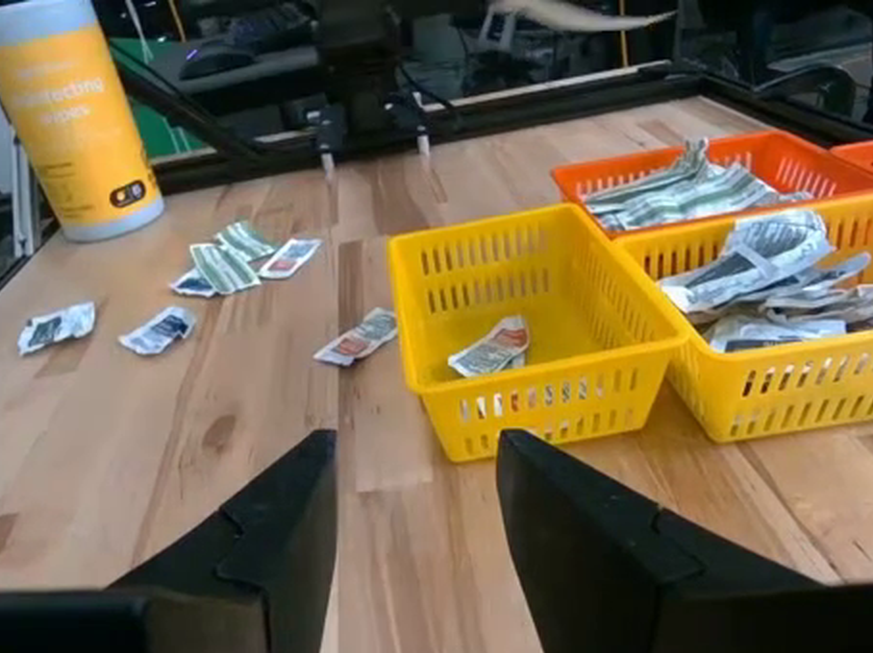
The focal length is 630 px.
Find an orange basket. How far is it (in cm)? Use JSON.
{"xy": [793, 164], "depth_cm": 38.8}
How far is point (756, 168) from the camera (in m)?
0.42
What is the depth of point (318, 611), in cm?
8.6
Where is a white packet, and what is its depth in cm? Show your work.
Pixel: (68, 325)
Edges: (17, 340), (94, 315)
Size in pixels = √((94 - 17)² + (340 - 315)²) = 81 px
Real size ≈ 5.8 cm
Depth = focal length × real size / size in pixels = 630 × 5.8 / 81 = 45.1 cm
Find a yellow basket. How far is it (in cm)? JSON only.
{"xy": [533, 266], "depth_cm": 37.8}
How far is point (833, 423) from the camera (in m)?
0.26
